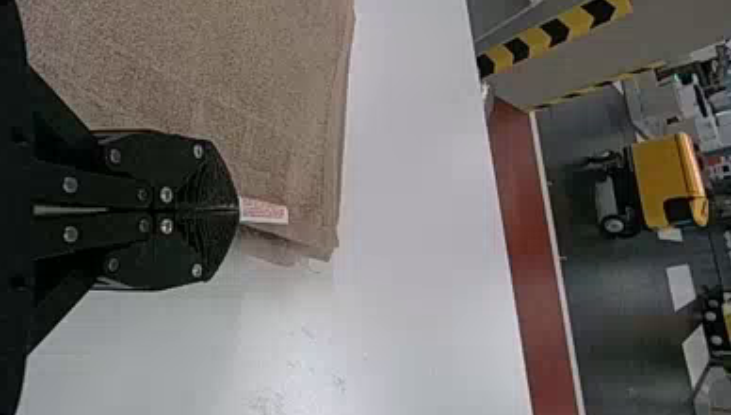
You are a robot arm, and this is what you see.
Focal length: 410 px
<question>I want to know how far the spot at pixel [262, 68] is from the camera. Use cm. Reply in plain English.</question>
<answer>The camera is separated from the spot at pixel [262, 68] by 26.1cm.</answer>
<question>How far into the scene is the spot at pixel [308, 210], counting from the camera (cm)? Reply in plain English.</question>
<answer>The range from the camera to the spot at pixel [308, 210] is 26.4cm.</answer>
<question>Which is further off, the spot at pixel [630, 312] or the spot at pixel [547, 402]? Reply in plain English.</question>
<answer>Given the spot at pixel [630, 312] and the spot at pixel [547, 402], the farther one from the lens is the spot at pixel [630, 312].</answer>
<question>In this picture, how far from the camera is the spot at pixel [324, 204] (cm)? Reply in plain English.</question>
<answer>The spot at pixel [324, 204] appears at a camera distance of 27.5cm.</answer>
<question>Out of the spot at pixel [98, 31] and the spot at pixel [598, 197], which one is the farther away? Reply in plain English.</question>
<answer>Depth comparison of the spot at pixel [98, 31] and the spot at pixel [598, 197]: the farther is the spot at pixel [598, 197].</answer>
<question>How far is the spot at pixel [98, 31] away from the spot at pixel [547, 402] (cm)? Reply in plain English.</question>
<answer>The 3D distance between the spot at pixel [98, 31] and the spot at pixel [547, 402] comes to 266.6cm.</answer>
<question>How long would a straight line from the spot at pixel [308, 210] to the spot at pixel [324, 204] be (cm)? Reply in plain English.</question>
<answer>Taking depth into account, the spot at pixel [308, 210] and the spot at pixel [324, 204] are 1.5cm apart.</answer>
